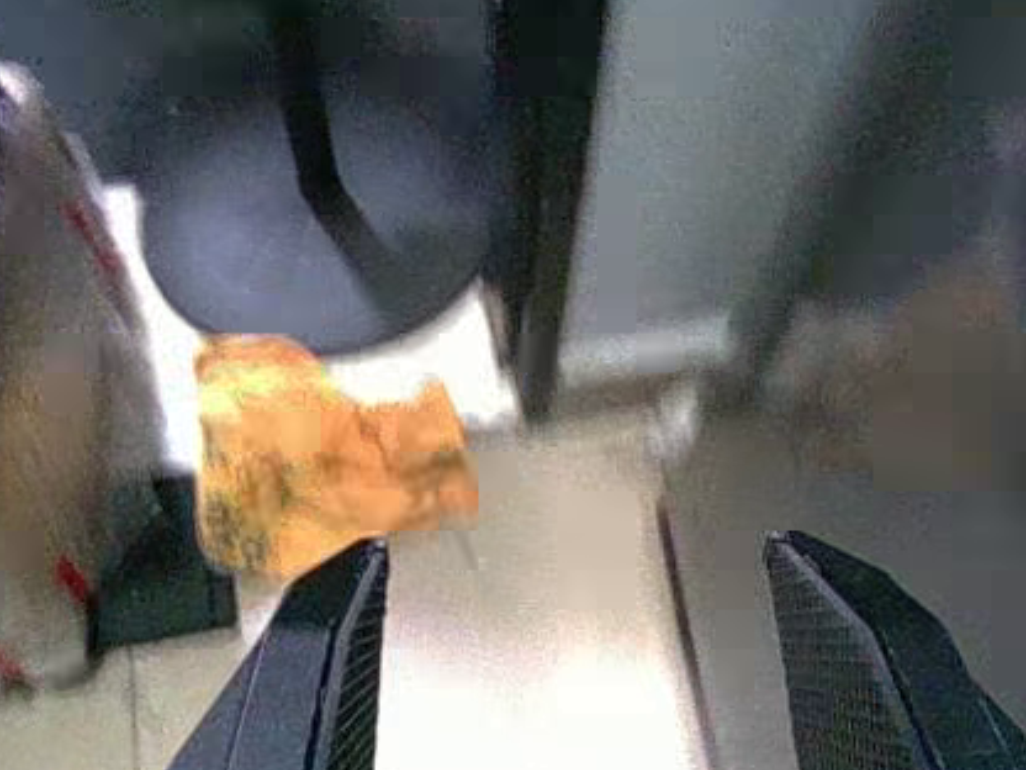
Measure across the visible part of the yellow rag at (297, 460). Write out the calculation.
True size ≈ 21.7 cm
Edge pixels: (195, 462), (466, 457)
Size in pixels = √((466 − 195)² + (462 − 457)²) = 271 px
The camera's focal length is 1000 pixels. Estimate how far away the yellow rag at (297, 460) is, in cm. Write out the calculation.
Depth = focal length × true size / size in pixels = 1000 × 21.7 / 271 = 80.1 cm
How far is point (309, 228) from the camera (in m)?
0.91
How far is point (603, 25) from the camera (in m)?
0.54
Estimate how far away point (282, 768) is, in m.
0.08
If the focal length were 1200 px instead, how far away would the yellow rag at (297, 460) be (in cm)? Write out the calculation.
Depth = focal length × true size / size in pixels = 1200 × 21.7 / 271 = 96.1 cm
